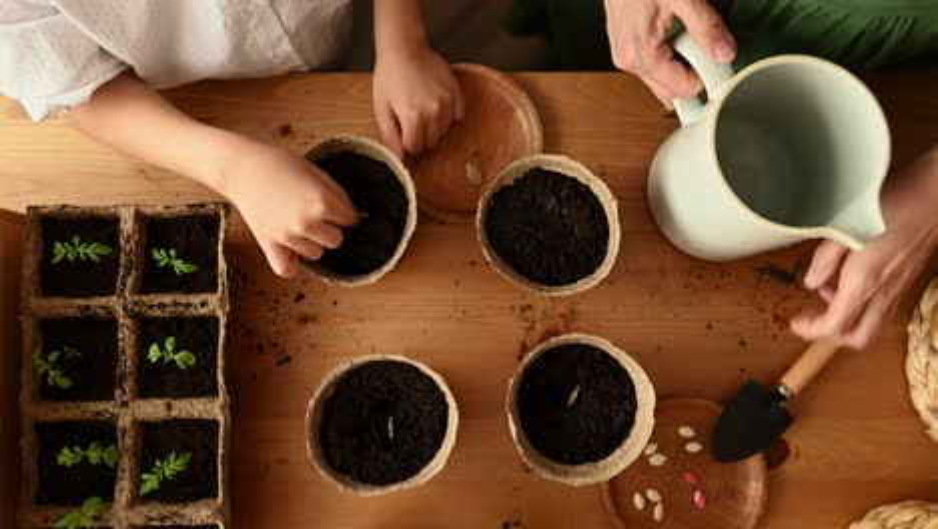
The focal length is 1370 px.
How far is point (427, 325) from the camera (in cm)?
85.6
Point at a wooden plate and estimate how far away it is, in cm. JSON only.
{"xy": [476, 145], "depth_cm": 88.0}
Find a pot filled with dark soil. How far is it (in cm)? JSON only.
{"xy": [381, 425], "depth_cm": 83.1}
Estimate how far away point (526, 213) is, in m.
0.842
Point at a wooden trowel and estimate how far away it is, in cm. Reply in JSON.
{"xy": [766, 407], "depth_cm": 83.2}
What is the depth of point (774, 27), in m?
0.844
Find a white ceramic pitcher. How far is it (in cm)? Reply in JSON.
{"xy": [770, 159], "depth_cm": 81.5}
